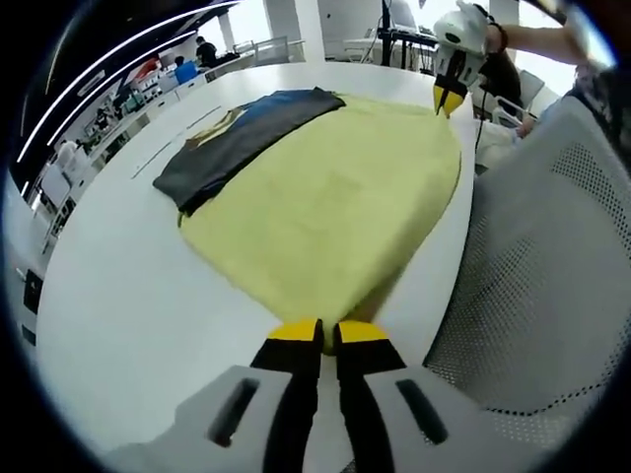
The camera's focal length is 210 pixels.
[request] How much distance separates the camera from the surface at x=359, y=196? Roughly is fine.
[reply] 7 inches.
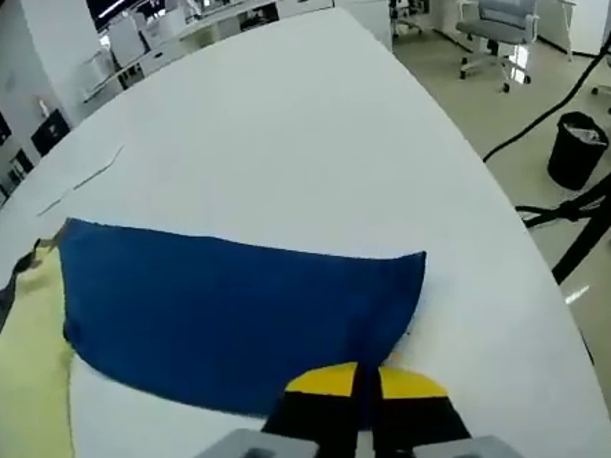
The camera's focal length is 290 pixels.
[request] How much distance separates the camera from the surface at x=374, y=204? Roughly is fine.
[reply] 8 inches.
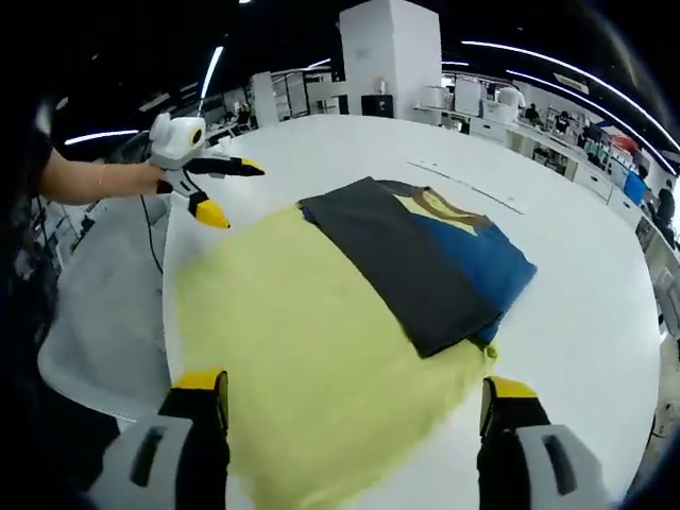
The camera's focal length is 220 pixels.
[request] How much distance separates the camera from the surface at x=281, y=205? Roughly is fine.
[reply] 14 inches.
